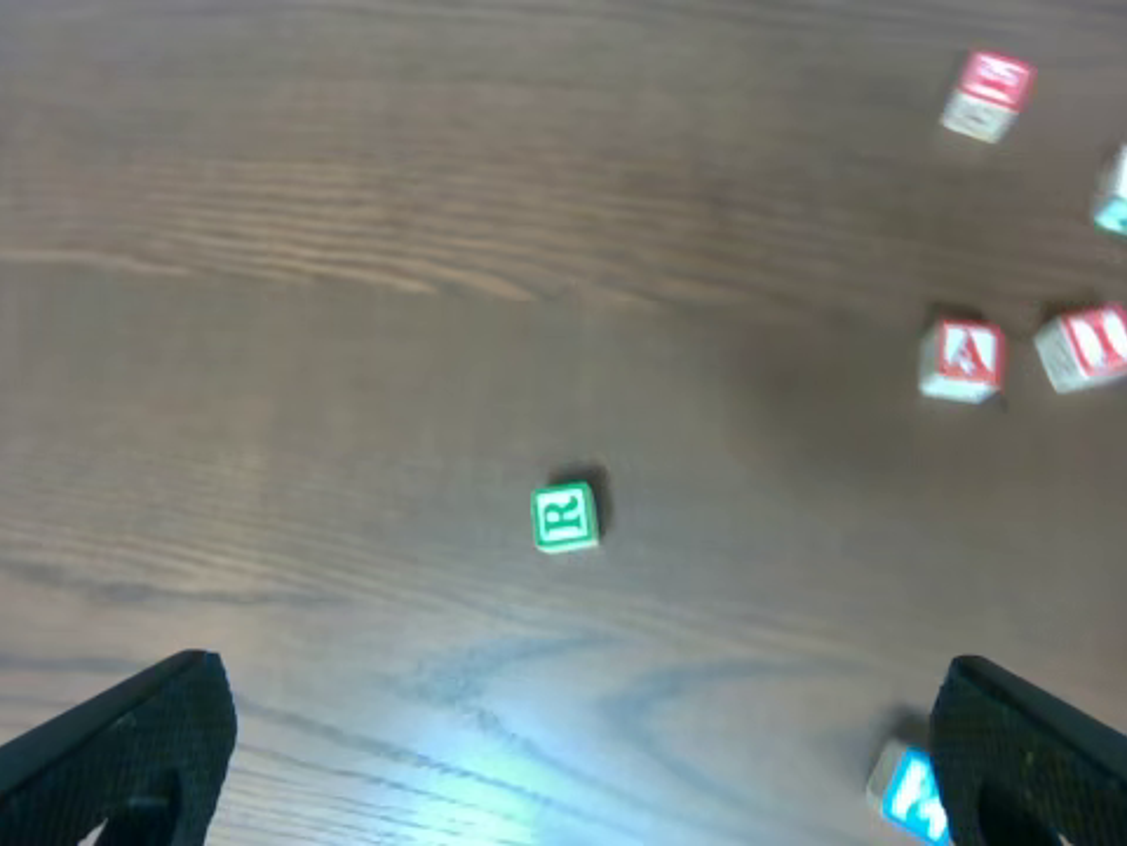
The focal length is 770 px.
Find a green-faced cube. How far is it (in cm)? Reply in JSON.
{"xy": [564, 525], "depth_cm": 38.0}
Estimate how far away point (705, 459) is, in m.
0.409
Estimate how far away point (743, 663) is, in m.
0.384
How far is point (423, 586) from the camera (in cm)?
41.3
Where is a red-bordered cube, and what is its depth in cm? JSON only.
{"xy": [961, 367], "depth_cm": 37.3}
